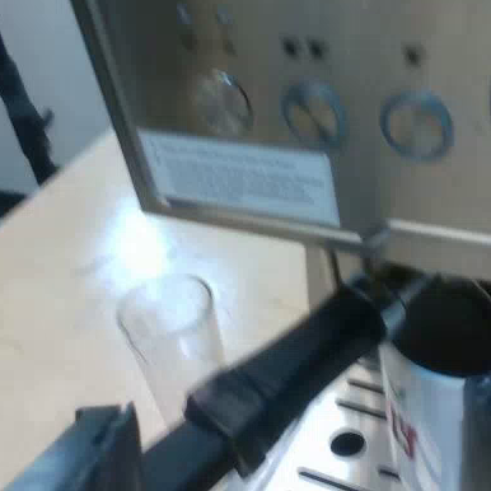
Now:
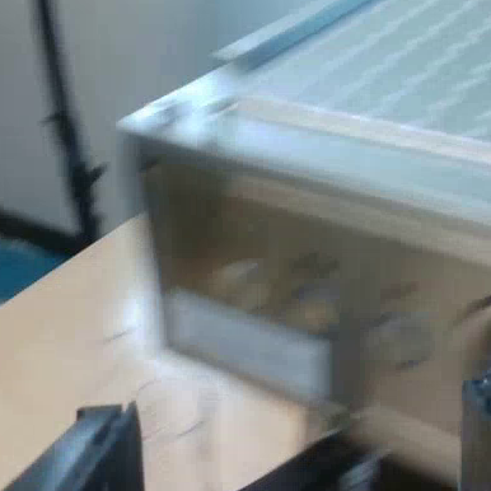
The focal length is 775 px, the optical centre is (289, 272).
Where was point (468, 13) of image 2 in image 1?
out of view
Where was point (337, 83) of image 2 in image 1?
out of view
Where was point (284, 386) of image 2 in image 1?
[282, 225]
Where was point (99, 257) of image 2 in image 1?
[60, 192]
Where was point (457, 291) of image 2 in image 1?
[479, 39]
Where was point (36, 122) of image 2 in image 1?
out of view
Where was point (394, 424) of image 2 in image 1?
[416, 239]
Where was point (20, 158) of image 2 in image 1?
out of view
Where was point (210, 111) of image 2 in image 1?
out of view
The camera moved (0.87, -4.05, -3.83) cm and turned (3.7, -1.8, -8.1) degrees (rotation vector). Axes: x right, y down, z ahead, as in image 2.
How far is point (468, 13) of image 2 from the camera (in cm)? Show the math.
In image 1: out of view, so can't triangulate
Depth by eye: about 33.6 cm
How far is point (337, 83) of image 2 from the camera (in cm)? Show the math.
In image 1: out of view, so can't triangulate
Depth by eye: about 28.0 cm
